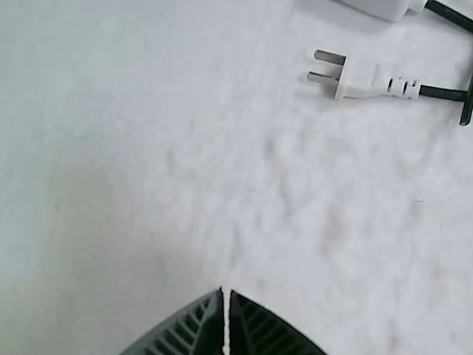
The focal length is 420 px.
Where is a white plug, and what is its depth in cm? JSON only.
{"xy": [363, 78], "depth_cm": 19.6}
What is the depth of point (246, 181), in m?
0.202
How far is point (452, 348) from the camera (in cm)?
16.6
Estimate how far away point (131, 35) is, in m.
0.241
